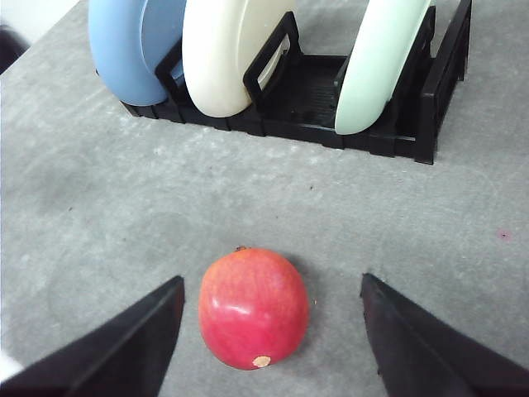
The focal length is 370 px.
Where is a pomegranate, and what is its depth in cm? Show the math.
Location: (252, 301)
Opposite edges: (253, 248), (253, 369)
Span in pixels = 369 − 248 = 121 px
True span ≈ 7.6 cm
Depth = focal length × true span / span in pixels = 370 × 7.6 / 121 = 23.2 cm
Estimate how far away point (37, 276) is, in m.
0.406
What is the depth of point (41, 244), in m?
0.433
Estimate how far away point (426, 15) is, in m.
0.314
